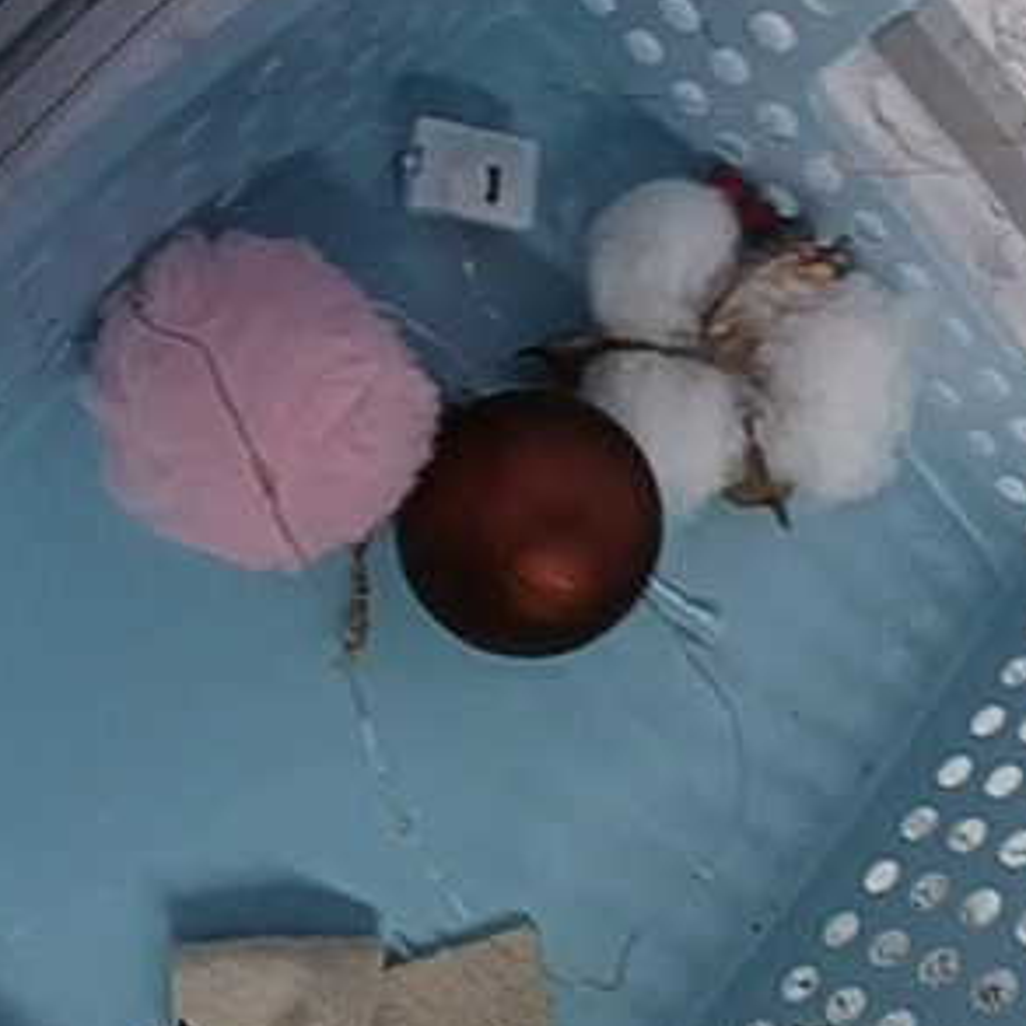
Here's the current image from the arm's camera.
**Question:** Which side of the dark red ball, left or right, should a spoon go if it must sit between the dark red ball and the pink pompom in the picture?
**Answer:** left

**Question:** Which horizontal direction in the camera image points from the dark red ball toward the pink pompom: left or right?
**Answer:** left

